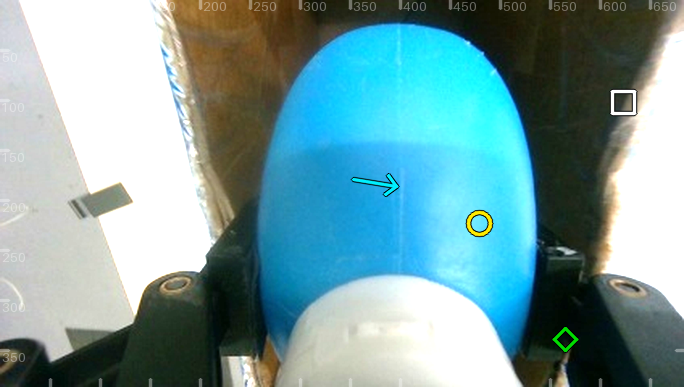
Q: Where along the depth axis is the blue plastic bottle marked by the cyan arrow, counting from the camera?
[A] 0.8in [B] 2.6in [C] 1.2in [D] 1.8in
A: [B]
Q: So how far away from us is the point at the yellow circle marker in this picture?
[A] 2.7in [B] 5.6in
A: [A]
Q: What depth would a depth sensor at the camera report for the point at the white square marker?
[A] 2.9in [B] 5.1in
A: [A]
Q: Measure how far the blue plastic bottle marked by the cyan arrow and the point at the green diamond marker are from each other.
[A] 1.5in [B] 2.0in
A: [B]
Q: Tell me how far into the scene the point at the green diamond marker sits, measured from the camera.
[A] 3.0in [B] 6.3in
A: [A]
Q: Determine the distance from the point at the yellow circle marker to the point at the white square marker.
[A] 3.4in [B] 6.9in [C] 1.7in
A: [C]
